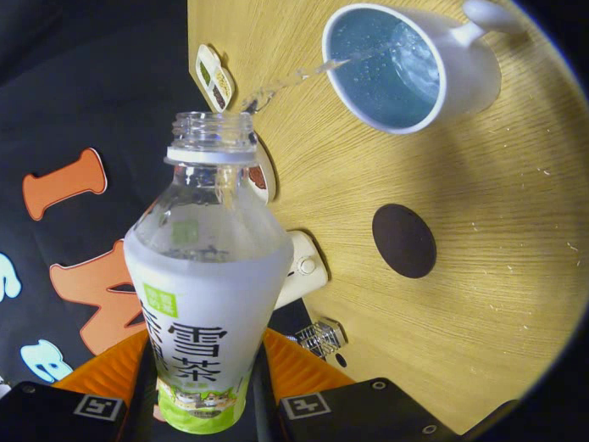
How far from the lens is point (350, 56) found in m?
0.147

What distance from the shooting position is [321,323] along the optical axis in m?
0.626

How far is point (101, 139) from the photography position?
0.661m

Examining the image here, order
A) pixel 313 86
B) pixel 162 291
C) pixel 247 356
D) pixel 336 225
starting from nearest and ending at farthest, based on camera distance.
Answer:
pixel 162 291 < pixel 247 356 < pixel 313 86 < pixel 336 225

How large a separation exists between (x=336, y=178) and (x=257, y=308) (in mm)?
346

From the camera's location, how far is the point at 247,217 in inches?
3.41

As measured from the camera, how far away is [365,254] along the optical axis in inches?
17.03

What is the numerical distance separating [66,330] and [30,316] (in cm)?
15.5

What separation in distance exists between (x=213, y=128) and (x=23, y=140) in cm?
103.1

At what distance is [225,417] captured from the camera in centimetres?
12.4

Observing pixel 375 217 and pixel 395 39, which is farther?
pixel 375 217

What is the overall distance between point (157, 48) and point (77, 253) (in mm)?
853

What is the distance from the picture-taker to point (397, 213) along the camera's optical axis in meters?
0.329

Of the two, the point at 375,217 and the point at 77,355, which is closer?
the point at 375,217

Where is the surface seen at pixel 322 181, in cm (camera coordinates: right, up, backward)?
(4.7, 7.2, -44.5)

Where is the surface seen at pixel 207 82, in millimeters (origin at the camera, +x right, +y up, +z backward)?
(-187, 385, -571)

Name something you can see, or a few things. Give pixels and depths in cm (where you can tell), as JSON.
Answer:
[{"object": "small white card", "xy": [214, 77], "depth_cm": 52.2}, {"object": "white mug", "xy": [402, 67], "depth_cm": 17.2}, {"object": "wooden table", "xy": [469, 176]}, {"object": "thin clear stream", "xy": [300, 76]}, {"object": "dark round coaster", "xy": [404, 240], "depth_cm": 33.4}, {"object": "clear plastic bottle", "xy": [202, 270]}]

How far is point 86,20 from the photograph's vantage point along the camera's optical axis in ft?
1.918
